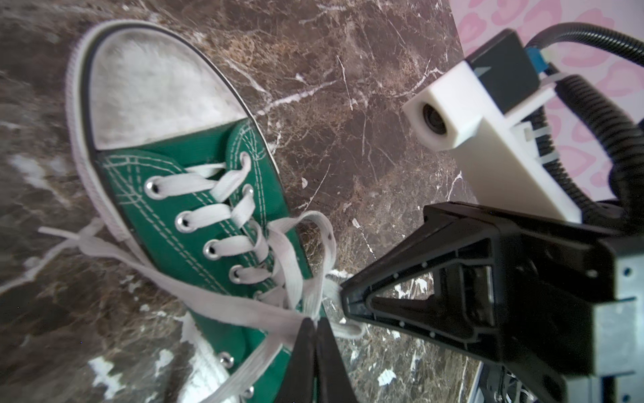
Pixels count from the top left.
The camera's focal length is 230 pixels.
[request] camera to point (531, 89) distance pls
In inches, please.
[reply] Estimated at 4.0 inches.
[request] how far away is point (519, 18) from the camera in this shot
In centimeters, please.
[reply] Approximately 45.2 centimeters.
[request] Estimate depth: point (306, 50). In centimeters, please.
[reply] Looks like 21.4 centimeters.
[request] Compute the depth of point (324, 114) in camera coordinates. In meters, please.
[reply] I'd say 0.218 meters.
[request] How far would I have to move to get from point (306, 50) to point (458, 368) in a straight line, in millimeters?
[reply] My estimate is 414 millimeters.
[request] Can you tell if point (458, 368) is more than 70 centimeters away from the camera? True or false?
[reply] false
